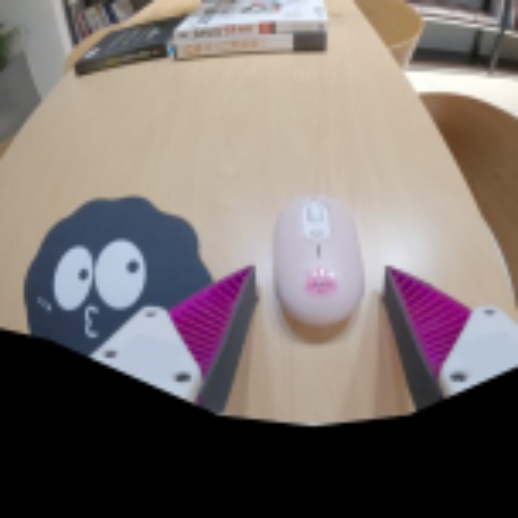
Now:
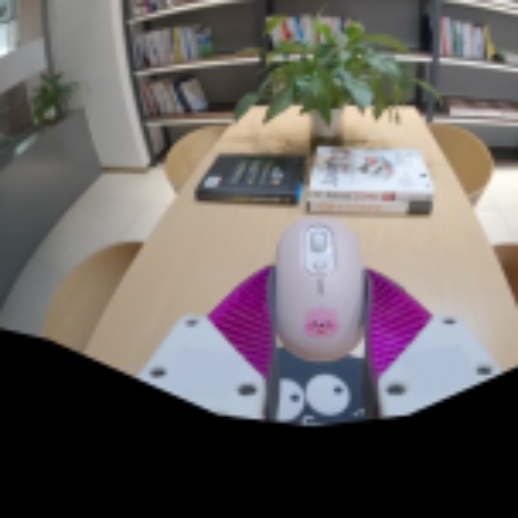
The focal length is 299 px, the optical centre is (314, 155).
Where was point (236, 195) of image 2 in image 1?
[108, 58]
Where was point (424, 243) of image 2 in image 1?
[310, 77]
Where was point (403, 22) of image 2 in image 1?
out of view
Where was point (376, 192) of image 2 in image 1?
[251, 23]
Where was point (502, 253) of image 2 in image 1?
[434, 105]
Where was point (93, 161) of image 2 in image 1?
[36, 102]
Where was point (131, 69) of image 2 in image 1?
[64, 0]
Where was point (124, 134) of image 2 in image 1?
[60, 66]
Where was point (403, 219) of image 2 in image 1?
[288, 56]
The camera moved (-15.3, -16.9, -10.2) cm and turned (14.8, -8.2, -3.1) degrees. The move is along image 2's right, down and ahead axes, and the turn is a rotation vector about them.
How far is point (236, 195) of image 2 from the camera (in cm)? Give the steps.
Same point in image 1: (108, 58)
Lens distortion: too large to triangulate
Depth ≈ 64.9 cm
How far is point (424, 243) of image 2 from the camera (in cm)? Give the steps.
Same point in image 1: (310, 77)
Lens distortion: too large to triangulate
Depth ≈ 52.8 cm
